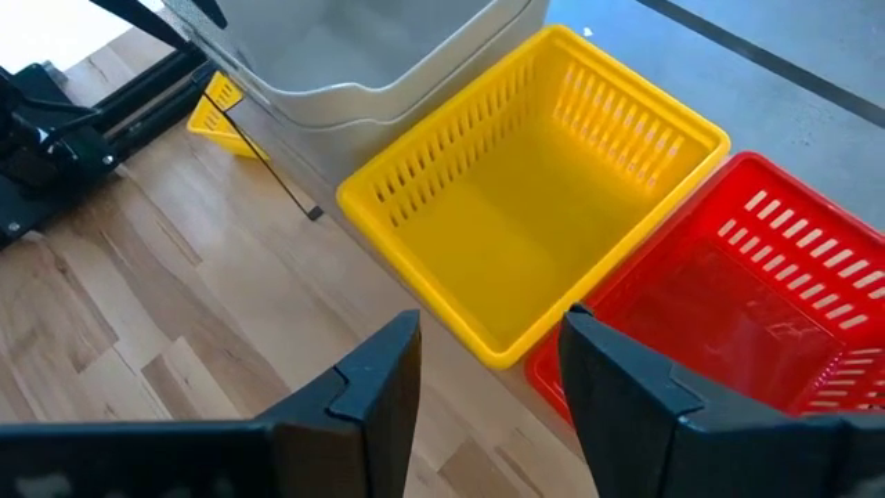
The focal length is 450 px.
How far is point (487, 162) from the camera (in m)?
0.285
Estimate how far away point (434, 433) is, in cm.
36.7
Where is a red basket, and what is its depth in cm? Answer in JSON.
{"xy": [775, 299], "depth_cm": 24.5}
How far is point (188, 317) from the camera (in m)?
0.424
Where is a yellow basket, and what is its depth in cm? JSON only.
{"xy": [533, 227], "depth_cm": 26.8}
